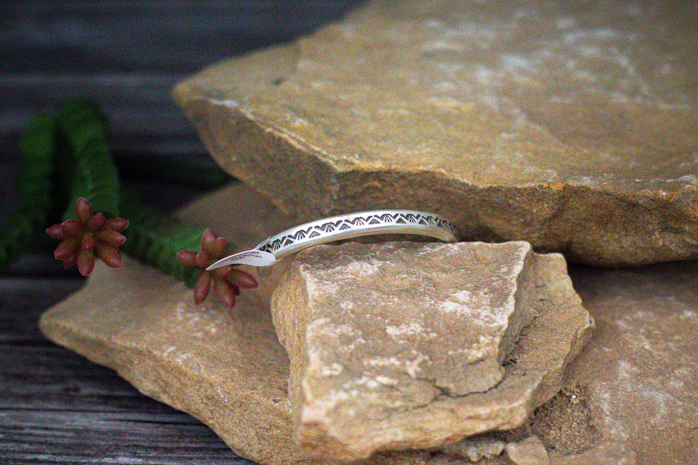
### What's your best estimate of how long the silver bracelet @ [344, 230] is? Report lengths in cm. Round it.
~8 cm

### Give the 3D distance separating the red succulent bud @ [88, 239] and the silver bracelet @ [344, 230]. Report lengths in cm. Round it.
~8 cm

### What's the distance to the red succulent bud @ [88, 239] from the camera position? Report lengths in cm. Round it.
~31 cm

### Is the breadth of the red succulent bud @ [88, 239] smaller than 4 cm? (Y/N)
Y

